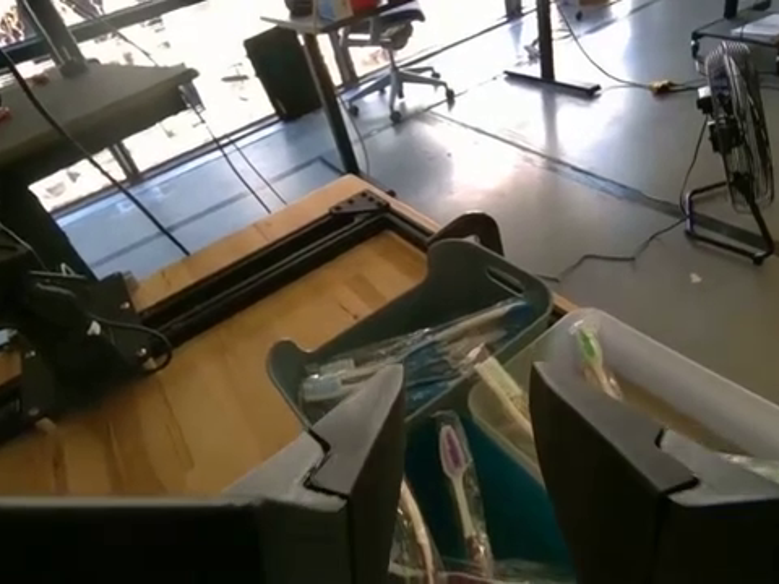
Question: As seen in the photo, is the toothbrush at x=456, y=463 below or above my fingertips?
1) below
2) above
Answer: 1) below

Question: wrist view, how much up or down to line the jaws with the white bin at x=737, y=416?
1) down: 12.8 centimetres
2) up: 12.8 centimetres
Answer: 1) down: 12.8 centimetres

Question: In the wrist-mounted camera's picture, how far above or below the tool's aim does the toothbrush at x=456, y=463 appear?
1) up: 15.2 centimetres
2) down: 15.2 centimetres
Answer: 2) down: 15.2 centimetres

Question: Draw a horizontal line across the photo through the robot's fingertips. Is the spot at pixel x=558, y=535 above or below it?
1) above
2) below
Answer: 2) below

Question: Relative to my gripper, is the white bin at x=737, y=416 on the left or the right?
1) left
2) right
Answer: 2) right

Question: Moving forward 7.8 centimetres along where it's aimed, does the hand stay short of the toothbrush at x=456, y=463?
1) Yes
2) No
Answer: 1) Yes

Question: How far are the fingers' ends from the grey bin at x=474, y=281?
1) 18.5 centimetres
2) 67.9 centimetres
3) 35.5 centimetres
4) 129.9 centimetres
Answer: 3) 35.5 centimetres

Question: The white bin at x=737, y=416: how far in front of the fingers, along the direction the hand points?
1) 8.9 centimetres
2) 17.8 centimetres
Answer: 2) 17.8 centimetres

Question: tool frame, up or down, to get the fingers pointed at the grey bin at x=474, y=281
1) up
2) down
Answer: 2) down

